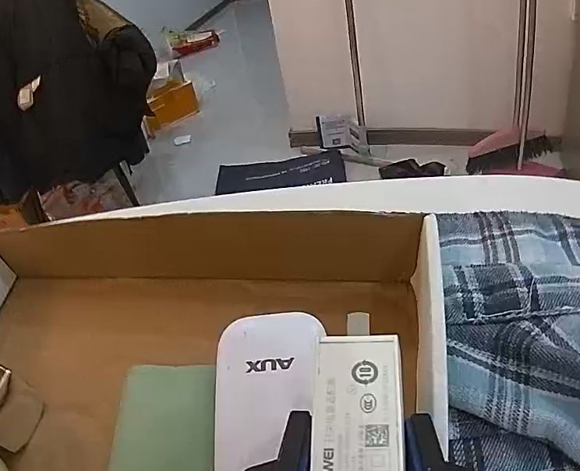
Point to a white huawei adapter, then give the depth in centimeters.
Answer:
[360,430], 9.5 centimeters

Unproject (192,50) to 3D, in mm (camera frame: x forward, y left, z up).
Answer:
(2945, 660, 1219)

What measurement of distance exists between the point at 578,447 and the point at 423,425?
8.2cm

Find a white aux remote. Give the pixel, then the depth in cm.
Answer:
(270, 407), 14.9 cm

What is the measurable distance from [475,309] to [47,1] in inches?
53.73

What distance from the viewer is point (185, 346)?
0.648ft

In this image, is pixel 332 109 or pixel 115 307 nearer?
pixel 115 307

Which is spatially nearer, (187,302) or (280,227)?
(280,227)

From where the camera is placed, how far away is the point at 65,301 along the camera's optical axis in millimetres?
235

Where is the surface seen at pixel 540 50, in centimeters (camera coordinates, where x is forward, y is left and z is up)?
(124.7, -73.5, 59.6)

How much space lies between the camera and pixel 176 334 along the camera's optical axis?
204mm

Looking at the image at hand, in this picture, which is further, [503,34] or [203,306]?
[503,34]

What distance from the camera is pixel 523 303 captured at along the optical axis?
0.176m

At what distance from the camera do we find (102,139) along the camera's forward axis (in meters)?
1.334

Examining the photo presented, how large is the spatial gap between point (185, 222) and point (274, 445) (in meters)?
0.101

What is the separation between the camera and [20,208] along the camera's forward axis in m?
1.548

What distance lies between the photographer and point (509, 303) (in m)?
0.179

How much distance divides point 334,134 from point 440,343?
61.39 inches

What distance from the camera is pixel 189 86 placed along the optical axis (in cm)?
211.3
